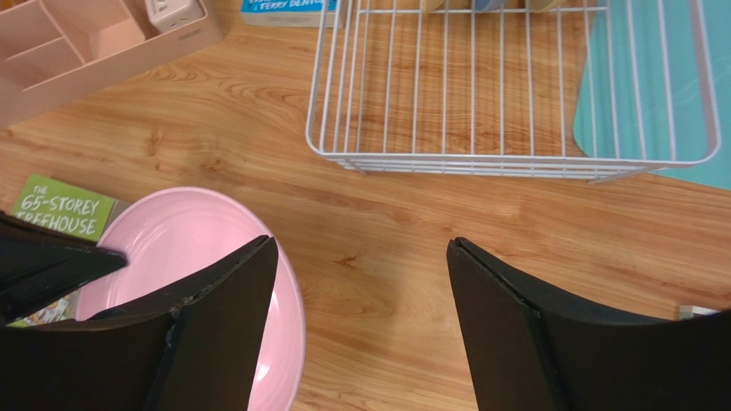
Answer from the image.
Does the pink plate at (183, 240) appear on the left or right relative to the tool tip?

Left, as far as I can tell.

